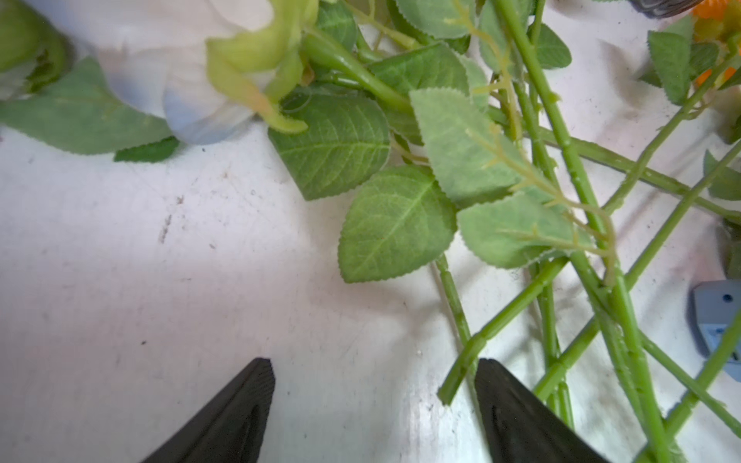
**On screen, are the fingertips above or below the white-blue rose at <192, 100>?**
The fingertips appear below the white-blue rose at <192, 100> in the image.

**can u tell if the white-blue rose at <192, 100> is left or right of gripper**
Left, no doubt.

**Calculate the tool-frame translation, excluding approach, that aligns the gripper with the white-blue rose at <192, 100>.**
It's 2.0 in left and 3.4 in up.

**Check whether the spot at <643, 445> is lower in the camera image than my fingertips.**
Yes.

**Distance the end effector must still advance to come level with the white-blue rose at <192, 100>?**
I'd say 0.6 in.

